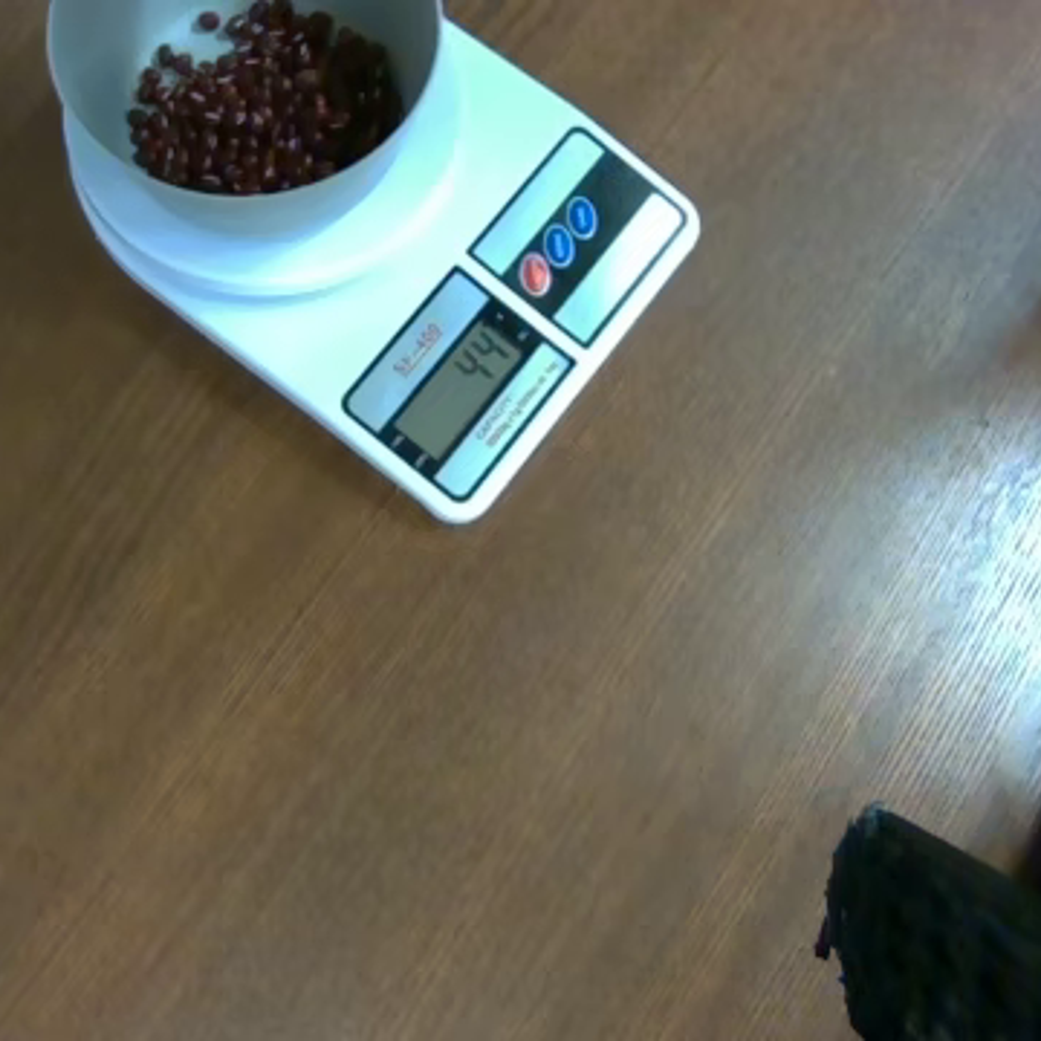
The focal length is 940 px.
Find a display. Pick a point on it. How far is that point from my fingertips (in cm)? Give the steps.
Where the fingertips would meet: at (400, 855), depth ~ 9.5 cm
Display: at (443, 409), depth ~ 32.9 cm
Forward = object depth - fingertip depth = 32.9 - 9.5 = 23.4 cm
Right of the fingertips ~ 1.3 cm
Down from the fingertips ~ -7.3 cm
Distance = sqrt(forward**2 + right**2 + down**2) = sqrt(23.4**2 + 1.3**2 + (-7.3)**2) = 24.5 cm
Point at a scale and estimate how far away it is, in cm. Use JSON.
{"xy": [429, 319], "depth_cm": 33.3}
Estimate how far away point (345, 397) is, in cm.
32.6
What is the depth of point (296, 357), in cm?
32.7
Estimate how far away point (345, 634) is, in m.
0.330
